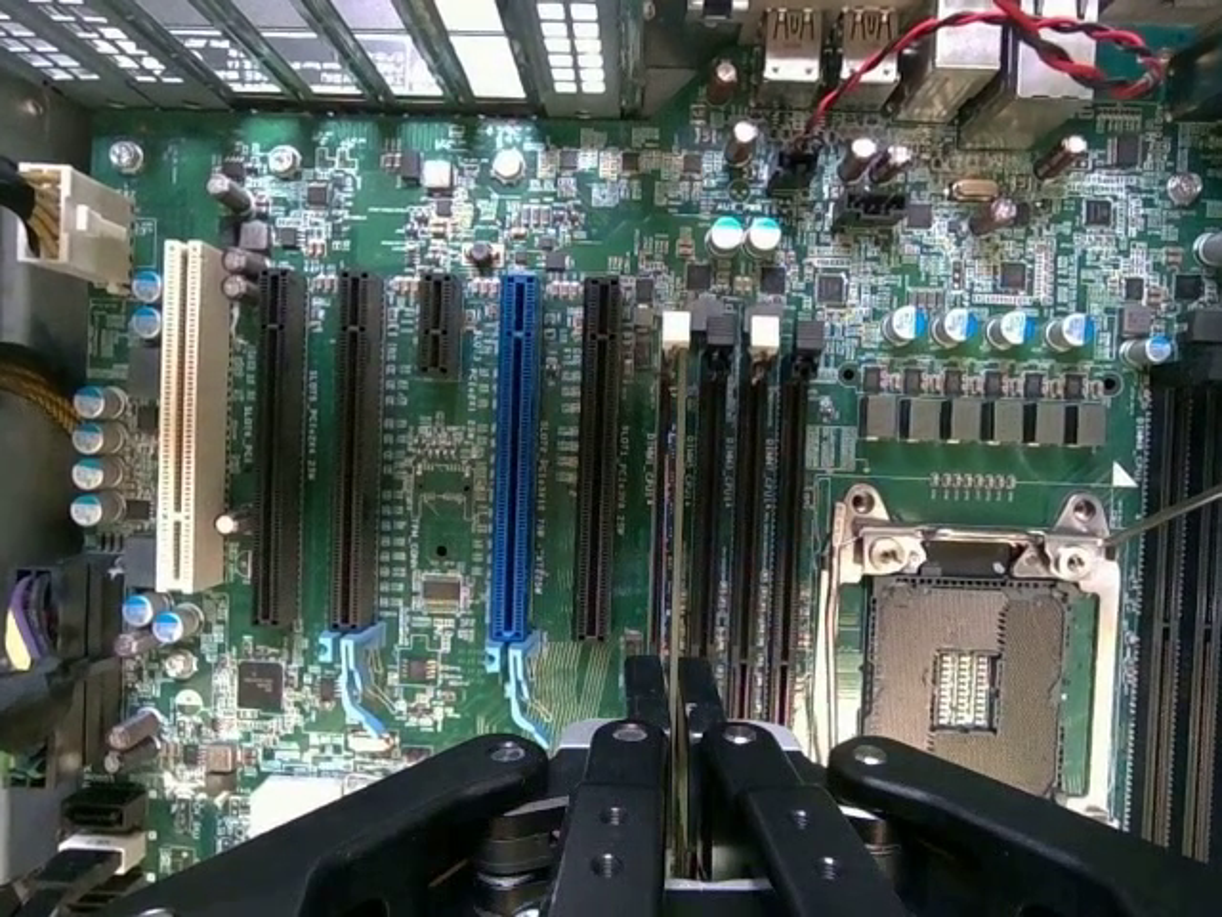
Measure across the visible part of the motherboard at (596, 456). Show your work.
Real size ≈ 26.8 cm
Opposite edges: (109, 482), (1149, 428)
Apparent size = √((1149 − 109)² + (482 − 428)²) = 1041 px
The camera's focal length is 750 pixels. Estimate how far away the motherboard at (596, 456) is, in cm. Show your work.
Depth = focal length × real size / apparent size = 750 × 26.8 / 1041 = 19.3 cm
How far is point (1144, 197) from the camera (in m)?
0.189
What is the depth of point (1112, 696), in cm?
19.0
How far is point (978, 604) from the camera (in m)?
0.190
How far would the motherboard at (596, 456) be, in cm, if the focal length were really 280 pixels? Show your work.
Depth = focal length × real size / apparent size = 280 × 26.8 / 1041 = 7.2 cm
